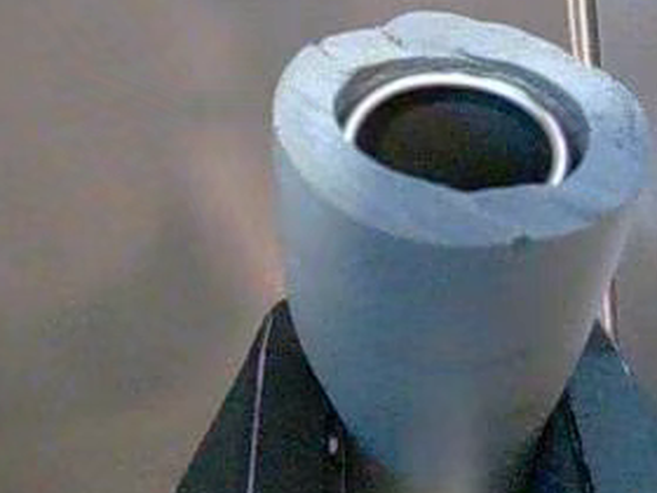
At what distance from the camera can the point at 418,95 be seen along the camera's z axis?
0.07 meters

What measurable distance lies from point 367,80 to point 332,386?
2.4 centimetres

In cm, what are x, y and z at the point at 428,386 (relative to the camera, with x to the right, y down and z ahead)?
(0.7, 1.0, 6.9)

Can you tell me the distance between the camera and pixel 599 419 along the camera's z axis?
78mm

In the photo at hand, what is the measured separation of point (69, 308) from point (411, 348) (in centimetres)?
47.6

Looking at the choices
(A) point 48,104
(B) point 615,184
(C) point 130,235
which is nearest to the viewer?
(B) point 615,184

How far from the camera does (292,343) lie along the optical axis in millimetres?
83

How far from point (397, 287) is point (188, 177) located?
1.394 feet

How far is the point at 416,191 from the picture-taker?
2.42 inches

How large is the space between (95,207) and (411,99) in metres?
0.42

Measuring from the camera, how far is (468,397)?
7.0 cm

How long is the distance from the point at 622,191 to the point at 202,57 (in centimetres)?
38.6

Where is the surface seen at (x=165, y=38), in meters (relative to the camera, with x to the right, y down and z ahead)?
(-0.074, -0.094, 0.420)

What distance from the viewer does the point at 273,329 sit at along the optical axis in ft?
0.29

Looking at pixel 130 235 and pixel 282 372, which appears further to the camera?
pixel 130 235

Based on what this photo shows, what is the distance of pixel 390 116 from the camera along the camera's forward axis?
0.07 m

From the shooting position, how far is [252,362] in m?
0.10

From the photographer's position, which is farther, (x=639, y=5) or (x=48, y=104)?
(x=639, y=5)

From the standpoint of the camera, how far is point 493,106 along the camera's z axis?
7.2cm

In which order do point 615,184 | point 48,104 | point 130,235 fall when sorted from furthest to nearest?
1. point 130,235
2. point 48,104
3. point 615,184

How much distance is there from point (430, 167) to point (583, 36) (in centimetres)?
45.4

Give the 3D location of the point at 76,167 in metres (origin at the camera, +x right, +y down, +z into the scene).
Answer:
(-0.122, -0.039, 0.455)
